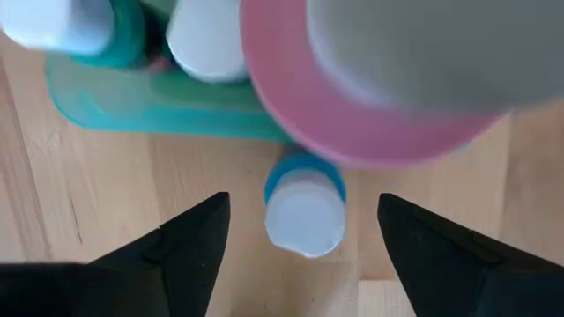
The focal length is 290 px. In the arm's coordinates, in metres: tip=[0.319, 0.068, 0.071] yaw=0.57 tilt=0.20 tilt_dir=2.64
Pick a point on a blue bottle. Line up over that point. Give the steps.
Blue bottle: at (303, 207)
Going straight down, the gripper lands at: (308, 204)
Gap right in the picture ≈ -0.003 m
Gap up in the picture ≈ 0.005 m
Picture right, in the arm's axes = (cos(yaw), sin(yaw)) = (cos(0.57), sin(0.57)) = (0.842, 0.540)
Picture up, in the arm's axes = (-sin(yaw), cos(yaw)) = (-0.540, 0.842)
Move = gap right × picture right + gap up × picture up = -0.003 × (0.842, 0.540) + 0.005 × (-0.540, 0.842) = (-0.005, 0.003) m
New position = tip + move = (0.319, 0.068) + (-0.005, 0.003) = (0.314, 0.071) m
Length of the move = √((-0.005)² + 0.003²) = 0.006 m
Already lined up (within 0.02 m)? 0.006 < 0.02, so yes
